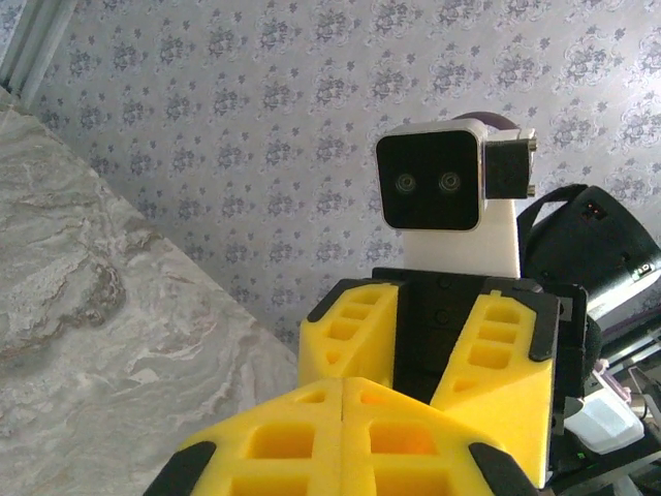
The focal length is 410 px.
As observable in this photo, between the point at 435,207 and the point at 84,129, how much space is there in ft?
2.522

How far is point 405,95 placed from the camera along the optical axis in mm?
594

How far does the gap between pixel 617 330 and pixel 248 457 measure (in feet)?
2.447

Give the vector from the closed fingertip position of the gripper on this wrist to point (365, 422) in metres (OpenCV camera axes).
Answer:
(0.004, -0.005, -0.024)

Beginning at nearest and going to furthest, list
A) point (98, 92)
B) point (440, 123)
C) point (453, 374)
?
point (453, 374) < point (440, 123) < point (98, 92)

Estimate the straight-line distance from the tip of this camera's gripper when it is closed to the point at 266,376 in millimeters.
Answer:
581

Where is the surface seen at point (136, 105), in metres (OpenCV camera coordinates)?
(-0.340, -0.244, 0.687)

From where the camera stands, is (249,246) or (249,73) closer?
(249,73)

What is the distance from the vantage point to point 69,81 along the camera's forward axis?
69.7cm

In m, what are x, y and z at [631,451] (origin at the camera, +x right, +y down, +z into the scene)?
(0.294, 0.201, 0.398)

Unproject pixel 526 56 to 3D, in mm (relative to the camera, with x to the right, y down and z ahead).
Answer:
(259, -261, 544)

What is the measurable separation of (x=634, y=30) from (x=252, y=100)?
531 mm

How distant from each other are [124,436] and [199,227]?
1.288 feet

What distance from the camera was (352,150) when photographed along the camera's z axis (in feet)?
2.089

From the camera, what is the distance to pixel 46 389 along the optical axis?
412 mm

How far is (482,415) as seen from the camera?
99 millimetres

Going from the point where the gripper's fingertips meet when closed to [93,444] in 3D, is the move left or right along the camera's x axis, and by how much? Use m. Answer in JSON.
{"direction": "left", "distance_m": 0.248}

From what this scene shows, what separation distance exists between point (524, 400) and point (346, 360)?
1.89 inches

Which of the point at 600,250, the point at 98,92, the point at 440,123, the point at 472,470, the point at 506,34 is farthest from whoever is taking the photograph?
the point at 98,92

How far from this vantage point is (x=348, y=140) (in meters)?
0.633

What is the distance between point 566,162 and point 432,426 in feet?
2.035

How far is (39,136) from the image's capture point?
63.8 cm

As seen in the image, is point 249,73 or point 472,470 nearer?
point 472,470

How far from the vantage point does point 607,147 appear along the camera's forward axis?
561 mm

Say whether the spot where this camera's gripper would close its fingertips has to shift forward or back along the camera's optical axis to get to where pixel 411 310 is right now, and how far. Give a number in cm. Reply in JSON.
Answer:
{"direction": "forward", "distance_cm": 8.3}

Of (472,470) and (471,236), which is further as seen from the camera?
(471,236)

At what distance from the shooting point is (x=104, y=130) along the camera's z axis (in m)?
0.715
